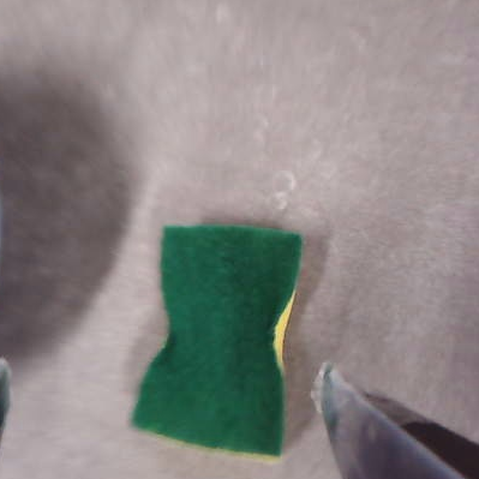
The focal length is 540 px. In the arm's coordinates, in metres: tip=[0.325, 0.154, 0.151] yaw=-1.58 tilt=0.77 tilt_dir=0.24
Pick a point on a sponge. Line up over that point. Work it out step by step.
Sponge: at (211, 387)
Going straight down, the gripper lands at: (221, 423)
Error right in the image ≈ -0.004 m
Error up in the image ≈ 0.016 m
Image right, in the arm's axes = (cos(yaw), sin(yaw)) = (cos(-1.58), sin(-1.58)) = (-0.009, -1.000)
Image up, in the arm's axes = (-sin(yaw), cos(yaw)) = (1.000, -0.009)
Move = error right × image right + error up × image up = -0.004 × (-0.009, -1.000) + 0.016 × (1.000, -0.009) = (0.016, 0.004) m
New position = tip + move = (0.325, 0.154) + (0.016, 0.004) = (0.341, 0.158) m
Distance to move = √(0.016² + 0.004²) = 0.016 m
Lined up before moving (within 0.02 m)? 0.016 < 0.02, so yes
